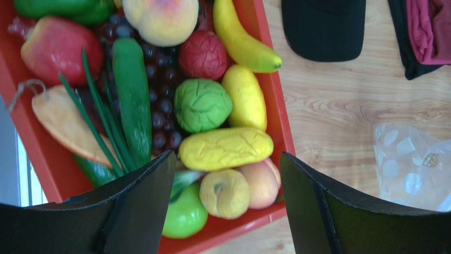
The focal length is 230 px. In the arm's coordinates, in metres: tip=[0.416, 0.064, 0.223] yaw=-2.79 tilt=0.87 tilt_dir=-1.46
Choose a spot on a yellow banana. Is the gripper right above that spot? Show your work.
Yellow banana: at (241, 40)
Spot straight below the gripper: (199, 140)
Offset right in the picture ≈ 0.052 m
Offset up in the picture ≈ 0.125 m
Picture right, in the arm's axes = (cos(yaw), sin(yaw)) = (cos(-2.79), sin(-2.79)) = (-0.939, -0.344)
Picture up, in the arm's axes = (-sin(yaw), cos(yaw)) = (0.344, -0.939)
Move = offset right · picture right + offset up · picture up = 0.052 · (-0.939, -0.344) + 0.125 · (0.344, -0.939) = (-0.006, -0.135) m
Target = tip + move = (0.416, 0.064) + (-0.006, -0.135) = (0.410, -0.071) m
Distance to move = √((-0.006)² + (-0.135)²) = 0.135 m
Lined up (within 0.02 m)? 0.135 ≥ 0.02, so no
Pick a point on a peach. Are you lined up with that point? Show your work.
Peach: at (262, 182)
Spot straight below the gripper: (199, 140)
Offset right in the picture ≈ 0.088 m
Offset up in the picture ≈ -0.059 m
Picture right, in the arm's axes = (cos(yaw), sin(yaw)) = (cos(-2.79), sin(-2.79)) = (-0.939, -0.344)
Picture up, in the arm's axes = (-sin(yaw), cos(yaw)) = (0.344, -0.939)
Move = offset right · picture right + offset up · picture up = 0.088 · (-0.939, -0.344) + (-0.059) · (0.344, -0.939) = (-0.103, 0.025) m
Target = tip + move = (0.416, 0.064) + (-0.103, 0.025) = (0.313, 0.089) m
Distance to move = √((-0.103)² + 0.025²) = 0.106 m
Lined up (within 0.02 m)? 0.106 ≥ 0.02, so no
